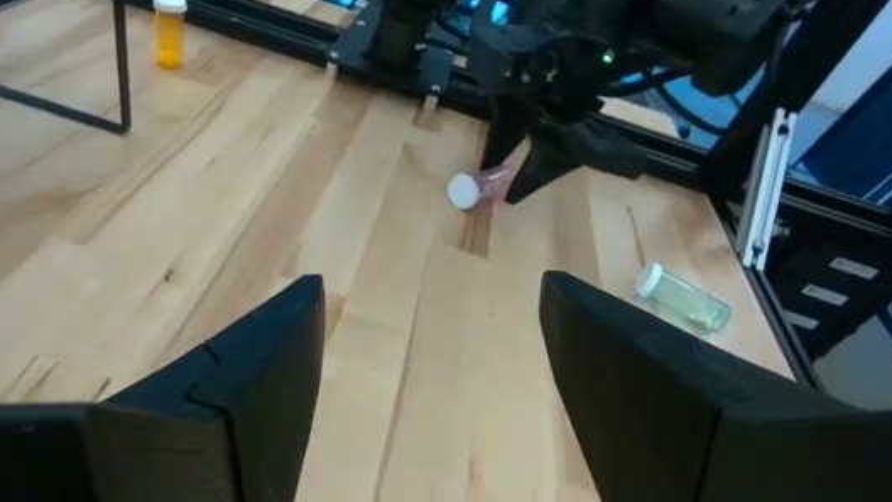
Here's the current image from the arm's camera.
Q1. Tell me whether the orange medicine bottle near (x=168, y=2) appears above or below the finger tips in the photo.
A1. The orange medicine bottle near (x=168, y=2) appears above the finger tips in the photo.

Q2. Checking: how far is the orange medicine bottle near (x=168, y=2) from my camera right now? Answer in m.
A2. Along the camera's viewing axis, the orange medicine bottle near (x=168, y=2) is 0.465 m out.

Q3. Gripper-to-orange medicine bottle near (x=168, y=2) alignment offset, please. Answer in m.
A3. To point right at the orange medicine bottle near (x=168, y=2), I need to shift 0.195 m to the left and 0.058 m up.

